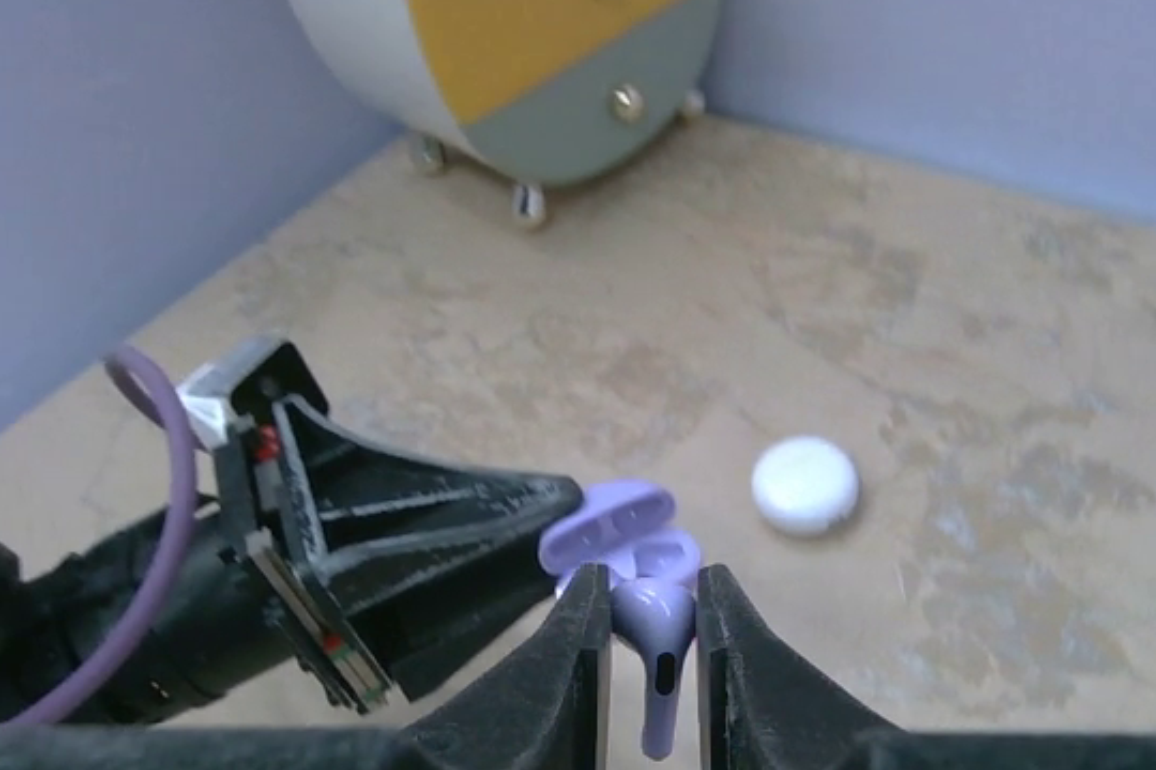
Test: the white puck located at (803, 473) width greater than 3 cm? Return a boolean.
true

Find which of the lilac earbud located at (651, 610) and the white puck located at (803, 473) lies farther from the camera. Reply in plain English.
The white puck.

Give me the direct distance from the lilac earbud located at (651, 610) to the white puck located at (803, 473). Reply in plain English.
About 25.3 cm.

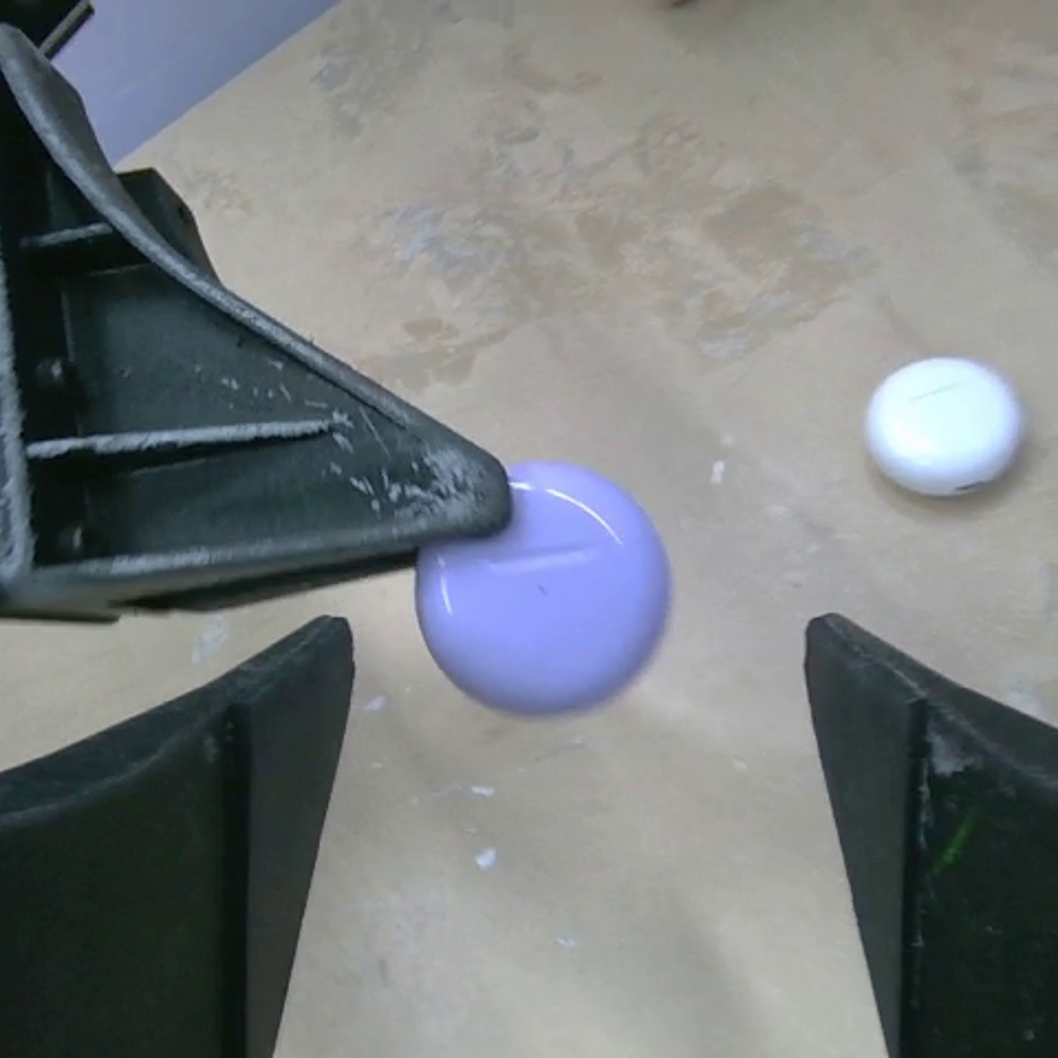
Test: the white disc located at (946, 424) width greater than 3.3 cm? Return a boolean.
true

